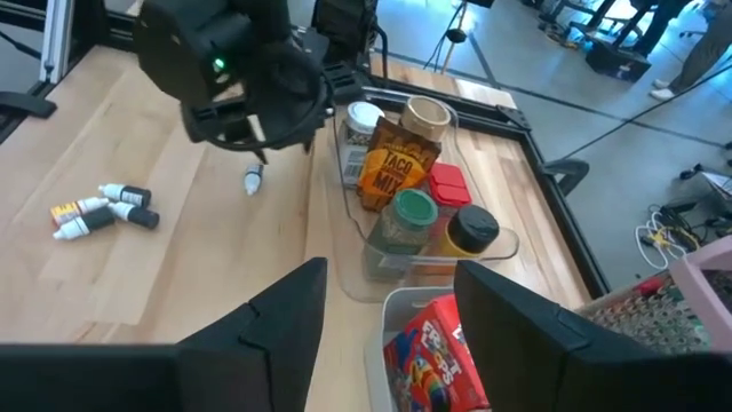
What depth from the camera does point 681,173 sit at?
2749mm

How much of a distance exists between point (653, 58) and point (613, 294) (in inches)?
203.18

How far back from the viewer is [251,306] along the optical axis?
73mm

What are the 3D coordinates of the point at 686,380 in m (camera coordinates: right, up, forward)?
(0.035, -0.019, 0.040)

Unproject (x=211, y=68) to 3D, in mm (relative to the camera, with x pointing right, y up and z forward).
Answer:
(-103, 95, 251)

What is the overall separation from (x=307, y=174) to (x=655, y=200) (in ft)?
9.034

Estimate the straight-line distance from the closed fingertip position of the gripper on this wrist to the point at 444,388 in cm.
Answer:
20.7

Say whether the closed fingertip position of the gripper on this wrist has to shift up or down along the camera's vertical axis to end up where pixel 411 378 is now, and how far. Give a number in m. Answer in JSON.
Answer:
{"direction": "down", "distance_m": 0.123}

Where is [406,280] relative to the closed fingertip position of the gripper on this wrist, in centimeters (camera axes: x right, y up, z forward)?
(3.5, -5.8, 28.2)

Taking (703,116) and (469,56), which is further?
(703,116)

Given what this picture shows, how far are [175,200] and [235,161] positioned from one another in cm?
9.2

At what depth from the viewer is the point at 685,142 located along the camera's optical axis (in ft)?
10.386

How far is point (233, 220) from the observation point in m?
0.415

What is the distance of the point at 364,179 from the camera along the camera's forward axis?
0.463 m

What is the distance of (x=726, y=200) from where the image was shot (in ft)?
7.785

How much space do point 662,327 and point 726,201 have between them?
2.973 meters

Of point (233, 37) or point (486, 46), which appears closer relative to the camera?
point (233, 37)

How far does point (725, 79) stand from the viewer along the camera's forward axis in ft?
13.510

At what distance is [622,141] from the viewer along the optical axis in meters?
2.852

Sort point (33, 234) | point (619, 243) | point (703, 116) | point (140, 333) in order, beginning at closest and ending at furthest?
point (140, 333)
point (33, 234)
point (619, 243)
point (703, 116)

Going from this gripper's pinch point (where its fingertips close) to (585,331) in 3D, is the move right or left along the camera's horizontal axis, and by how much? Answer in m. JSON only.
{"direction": "right", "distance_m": 0.028}

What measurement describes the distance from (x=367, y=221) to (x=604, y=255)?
1.907 m

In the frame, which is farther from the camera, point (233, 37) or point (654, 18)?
point (654, 18)

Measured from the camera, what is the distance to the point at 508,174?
625 mm

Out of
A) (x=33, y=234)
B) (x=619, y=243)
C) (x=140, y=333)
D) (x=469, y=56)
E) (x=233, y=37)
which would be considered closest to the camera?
(x=233, y=37)

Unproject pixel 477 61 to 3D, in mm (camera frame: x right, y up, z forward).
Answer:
(944, 1215, 3056)

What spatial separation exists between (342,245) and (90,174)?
0.937ft
